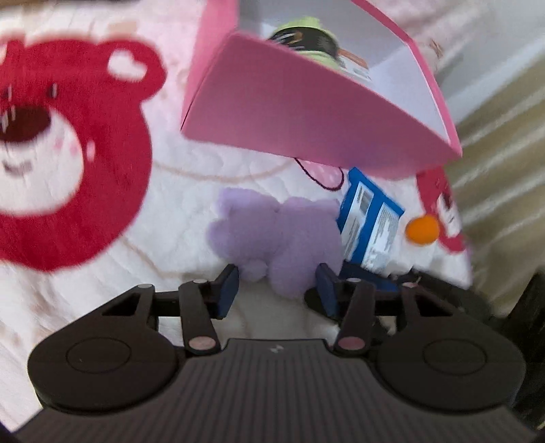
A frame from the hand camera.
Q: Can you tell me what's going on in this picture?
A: A black robotic gripper reaches toward a soft purple object on a white cloth with red patterns, near a pink box with a few things inside.
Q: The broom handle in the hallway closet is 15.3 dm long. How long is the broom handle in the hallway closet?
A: It is 15.3 dm long.
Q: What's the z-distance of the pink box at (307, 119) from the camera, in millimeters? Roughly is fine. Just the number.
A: 169
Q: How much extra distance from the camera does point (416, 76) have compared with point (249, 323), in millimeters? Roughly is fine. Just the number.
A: 118
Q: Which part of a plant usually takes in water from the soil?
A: The roots usually take in water from the soil.
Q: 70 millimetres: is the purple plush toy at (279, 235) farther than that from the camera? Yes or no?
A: Yes
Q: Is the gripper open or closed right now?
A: The gripper is open.
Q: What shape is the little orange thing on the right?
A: It looks roundish.
